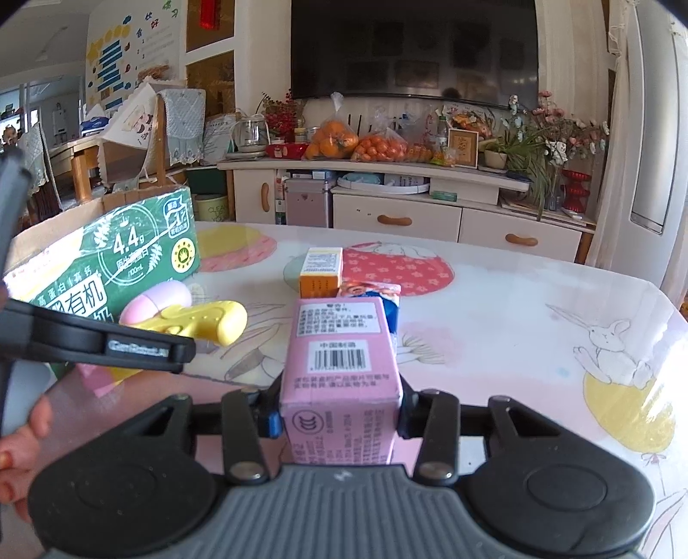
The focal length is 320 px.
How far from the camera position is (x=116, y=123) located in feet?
3.427

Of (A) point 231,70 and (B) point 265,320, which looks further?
(A) point 231,70

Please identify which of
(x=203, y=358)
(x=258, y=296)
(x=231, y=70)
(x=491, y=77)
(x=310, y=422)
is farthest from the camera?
(x=231, y=70)

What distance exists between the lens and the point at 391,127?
1189 mm

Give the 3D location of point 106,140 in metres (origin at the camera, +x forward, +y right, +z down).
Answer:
(1.060, -1.128, -0.766)

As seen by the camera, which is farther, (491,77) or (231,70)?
(231,70)

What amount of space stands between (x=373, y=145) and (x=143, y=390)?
1201mm

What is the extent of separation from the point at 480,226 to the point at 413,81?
0.722m

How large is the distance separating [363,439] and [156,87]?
179.2 cm

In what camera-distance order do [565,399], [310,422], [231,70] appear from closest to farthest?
[310,422] → [565,399] → [231,70]

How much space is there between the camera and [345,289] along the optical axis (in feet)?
0.901

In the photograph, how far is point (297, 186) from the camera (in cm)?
130.4

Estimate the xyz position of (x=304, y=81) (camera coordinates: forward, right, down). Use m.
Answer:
(1.279, -0.189, -1.066)

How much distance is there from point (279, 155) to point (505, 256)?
1.201 metres

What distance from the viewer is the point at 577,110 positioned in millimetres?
977

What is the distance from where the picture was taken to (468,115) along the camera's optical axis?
1.184m

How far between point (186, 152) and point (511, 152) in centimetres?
156.4

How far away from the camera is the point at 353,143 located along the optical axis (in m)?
1.173

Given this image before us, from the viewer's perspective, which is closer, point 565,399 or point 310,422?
point 310,422

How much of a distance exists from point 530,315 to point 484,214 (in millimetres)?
986

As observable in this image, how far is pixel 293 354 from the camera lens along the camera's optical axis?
0.366 feet

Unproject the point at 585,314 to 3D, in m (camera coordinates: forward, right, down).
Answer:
(0.276, 0.265, 0.014)

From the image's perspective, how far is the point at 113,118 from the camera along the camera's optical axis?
102.4 cm
